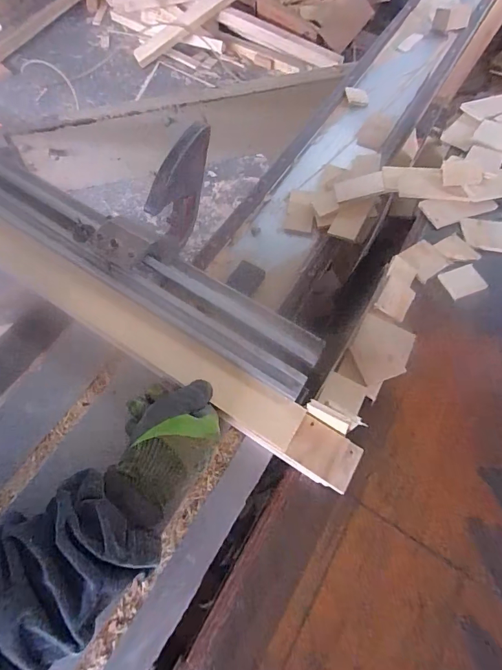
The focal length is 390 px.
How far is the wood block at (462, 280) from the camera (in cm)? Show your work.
Edges: (444, 288), (480, 275)
True size: about 5.4 cm
Apparent size = sqrt((480 - 444)^2 + (288 - 275)^2) = 38 px
Distance = focal length * true size / apparent size = 390 * 5.4 / 38 = 55.4 cm
